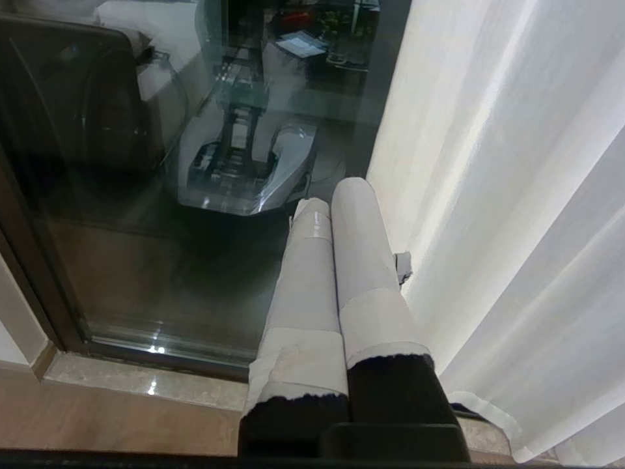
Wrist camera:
Could you figure out which of the stone sill seen at column 151, row 385 and the surface at column 401, row 70 is farther away? stone sill seen at column 151, row 385
What's the camera depth reading for the surface at column 129, row 303 in centimetres? 100.7
How far apart, point to point, are the stone sill seen at column 151, row 385 and the surface at column 523, row 98 in centimetres? 105.9
Depth difference? the surface at column 248, row 139 vs. the surface at column 594, row 39. (Unit: centimetres) 21.4
Answer this for the image: the surface at column 523, row 98 closer to the camera than the surface at column 239, row 98? yes
What's the distance from my viewpoint to the surface at column 218, row 341 in centimetres? 106.9
